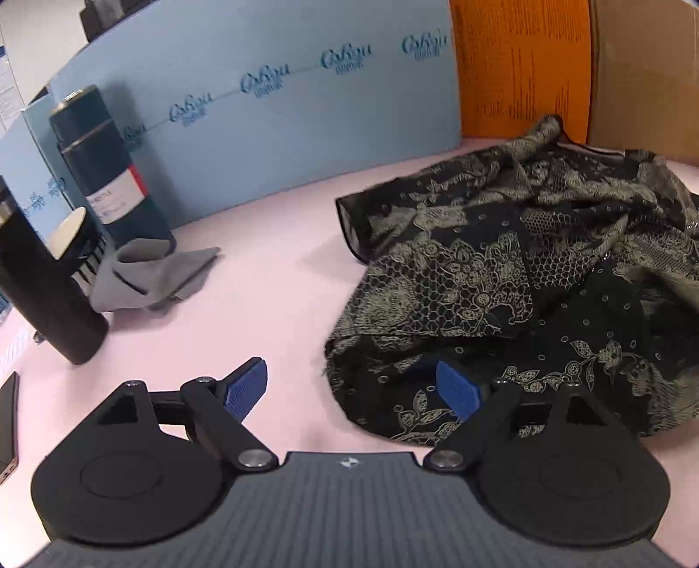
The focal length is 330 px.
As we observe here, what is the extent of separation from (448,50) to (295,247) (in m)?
0.282

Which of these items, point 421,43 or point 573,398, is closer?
point 573,398

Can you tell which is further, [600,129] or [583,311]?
[600,129]

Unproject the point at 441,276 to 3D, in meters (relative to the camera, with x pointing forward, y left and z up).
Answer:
(0.197, -0.056, 0.007)

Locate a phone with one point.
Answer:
(9, 420)

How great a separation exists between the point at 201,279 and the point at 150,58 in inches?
10.37

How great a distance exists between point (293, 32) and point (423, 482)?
1.231ft

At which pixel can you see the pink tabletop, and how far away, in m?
[271, 306], 0.260 m

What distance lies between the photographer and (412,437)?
166 millimetres

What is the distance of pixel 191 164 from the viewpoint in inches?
13.60

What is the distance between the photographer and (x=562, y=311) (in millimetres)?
195

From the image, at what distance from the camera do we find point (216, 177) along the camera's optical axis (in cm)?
36.4

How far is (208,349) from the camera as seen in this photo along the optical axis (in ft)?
0.791

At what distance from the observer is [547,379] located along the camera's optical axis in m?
0.169

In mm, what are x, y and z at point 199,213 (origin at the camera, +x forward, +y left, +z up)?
(392, 199, 99)

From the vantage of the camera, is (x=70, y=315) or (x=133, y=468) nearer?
(x=133, y=468)

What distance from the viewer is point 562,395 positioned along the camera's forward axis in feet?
0.264

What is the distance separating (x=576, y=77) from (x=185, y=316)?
0.537 metres

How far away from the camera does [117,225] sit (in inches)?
11.63
